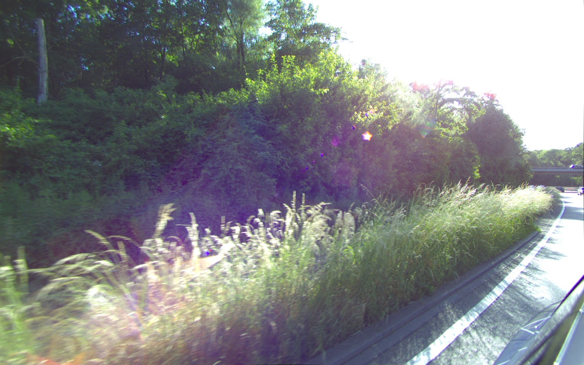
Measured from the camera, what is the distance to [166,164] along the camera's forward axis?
911cm

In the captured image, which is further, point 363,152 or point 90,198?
point 363,152

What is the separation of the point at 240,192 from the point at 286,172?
1.66 m

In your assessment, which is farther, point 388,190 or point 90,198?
point 388,190

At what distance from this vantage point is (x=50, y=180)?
23.7 feet

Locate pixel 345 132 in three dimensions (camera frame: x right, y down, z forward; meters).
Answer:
(2.06, -1.59, 10.80)

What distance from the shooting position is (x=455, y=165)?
755 inches

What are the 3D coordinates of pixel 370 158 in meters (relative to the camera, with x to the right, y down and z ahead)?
(3.26, -0.76, 12.00)

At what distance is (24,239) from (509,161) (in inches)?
1622

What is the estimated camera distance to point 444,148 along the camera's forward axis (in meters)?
18.0

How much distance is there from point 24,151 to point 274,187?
569 cm

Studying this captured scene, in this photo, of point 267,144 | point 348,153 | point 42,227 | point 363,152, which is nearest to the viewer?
point 42,227

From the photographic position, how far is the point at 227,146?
300 inches

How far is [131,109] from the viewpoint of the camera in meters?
12.4

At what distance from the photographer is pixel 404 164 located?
13.0m

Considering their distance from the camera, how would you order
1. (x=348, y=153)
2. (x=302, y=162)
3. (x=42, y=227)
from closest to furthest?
(x=42, y=227)
(x=302, y=162)
(x=348, y=153)

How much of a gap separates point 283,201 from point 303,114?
2753 mm

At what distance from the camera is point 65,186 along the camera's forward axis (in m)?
6.45

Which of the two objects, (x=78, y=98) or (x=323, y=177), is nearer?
(x=323, y=177)

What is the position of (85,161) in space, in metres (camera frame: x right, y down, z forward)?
(-4.83, -0.40, 7.20)

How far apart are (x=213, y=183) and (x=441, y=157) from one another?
13.8m

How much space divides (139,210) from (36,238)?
152 centimetres

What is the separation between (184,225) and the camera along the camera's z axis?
18.6ft
